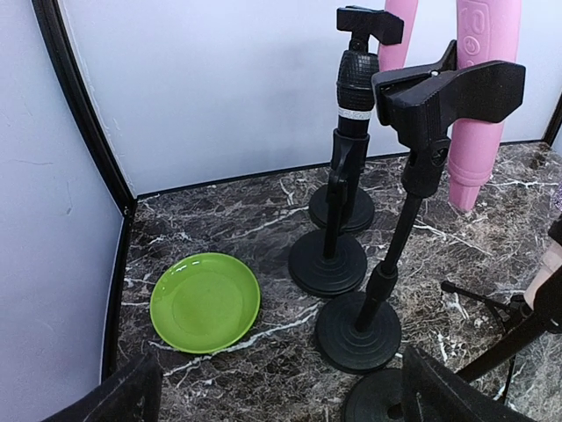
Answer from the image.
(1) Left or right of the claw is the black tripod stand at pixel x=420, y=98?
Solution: right
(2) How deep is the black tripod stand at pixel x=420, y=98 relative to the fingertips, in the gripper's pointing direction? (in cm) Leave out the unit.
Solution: 5.8
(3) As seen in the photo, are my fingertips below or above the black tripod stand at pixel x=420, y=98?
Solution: below
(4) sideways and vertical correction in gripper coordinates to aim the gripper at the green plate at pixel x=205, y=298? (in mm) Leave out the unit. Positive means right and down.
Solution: [-96, 178]
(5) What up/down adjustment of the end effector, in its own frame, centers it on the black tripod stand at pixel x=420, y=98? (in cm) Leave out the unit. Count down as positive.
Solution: -8.5
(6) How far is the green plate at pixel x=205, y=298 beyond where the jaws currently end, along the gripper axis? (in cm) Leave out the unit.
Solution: 24.6
